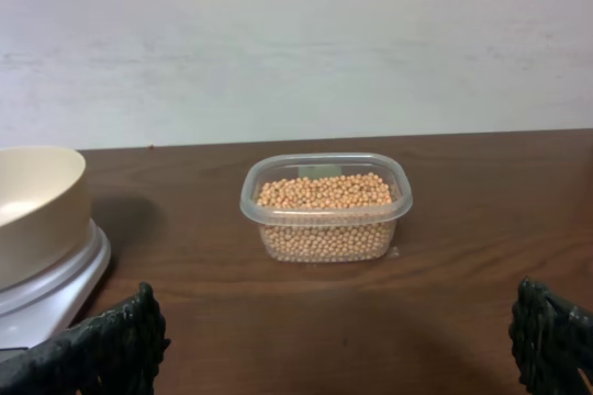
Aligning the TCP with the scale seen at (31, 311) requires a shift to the left.
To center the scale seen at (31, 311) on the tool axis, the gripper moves 23.6 cm to the left and 12.6 cm down.
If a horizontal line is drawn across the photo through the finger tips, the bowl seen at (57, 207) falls above it.
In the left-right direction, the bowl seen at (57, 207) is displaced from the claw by 21.1 cm to the left.
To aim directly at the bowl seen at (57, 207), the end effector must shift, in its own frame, down.
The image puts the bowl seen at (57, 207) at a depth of 27.0 cm.
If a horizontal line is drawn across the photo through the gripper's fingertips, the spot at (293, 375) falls below it.
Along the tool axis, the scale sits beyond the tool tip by 14.0 cm.
